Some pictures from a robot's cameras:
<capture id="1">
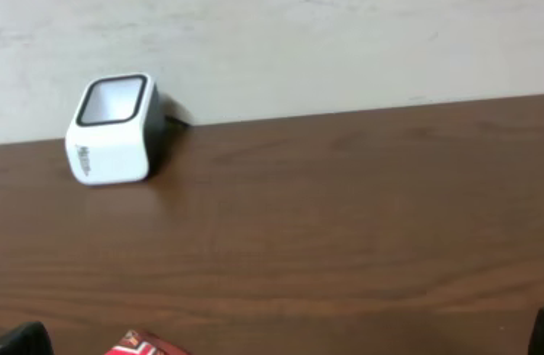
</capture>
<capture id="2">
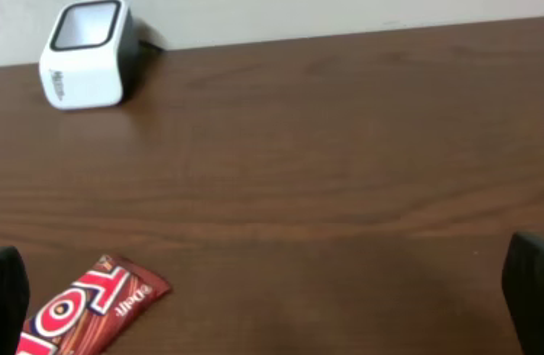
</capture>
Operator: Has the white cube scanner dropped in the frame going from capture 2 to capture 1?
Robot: yes
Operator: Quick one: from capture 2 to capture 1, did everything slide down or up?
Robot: down
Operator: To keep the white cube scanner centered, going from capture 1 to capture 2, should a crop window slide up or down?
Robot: up
